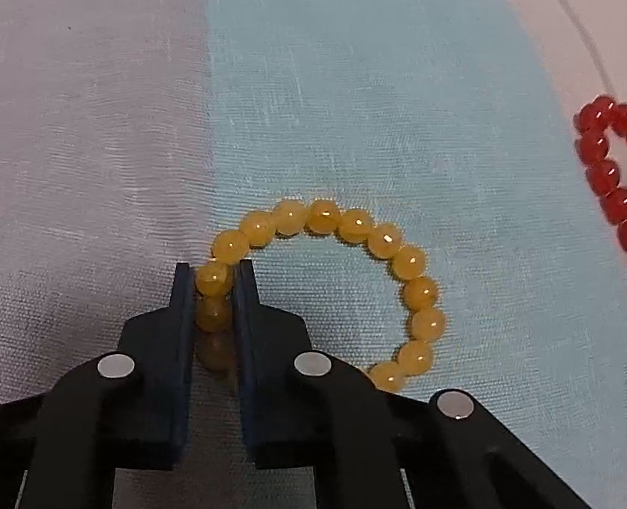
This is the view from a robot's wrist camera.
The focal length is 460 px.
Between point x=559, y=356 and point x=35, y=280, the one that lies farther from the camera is point x=559, y=356.
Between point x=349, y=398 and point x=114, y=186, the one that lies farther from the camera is point x=114, y=186.
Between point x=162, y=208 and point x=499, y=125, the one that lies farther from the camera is point x=499, y=125.
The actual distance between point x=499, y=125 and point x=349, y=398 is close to 0.131 m.
